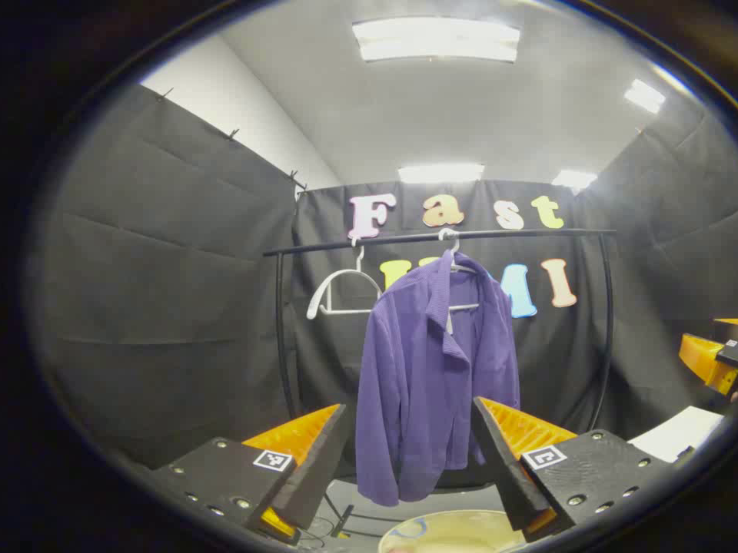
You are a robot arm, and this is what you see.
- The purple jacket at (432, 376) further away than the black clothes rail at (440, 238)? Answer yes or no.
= No.
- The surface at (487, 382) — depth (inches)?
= 18.3
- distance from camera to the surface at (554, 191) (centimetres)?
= 107.9
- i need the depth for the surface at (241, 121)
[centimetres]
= 120.4
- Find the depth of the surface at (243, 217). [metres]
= 1.077
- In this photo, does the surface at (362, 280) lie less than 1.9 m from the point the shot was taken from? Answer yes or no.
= Yes.
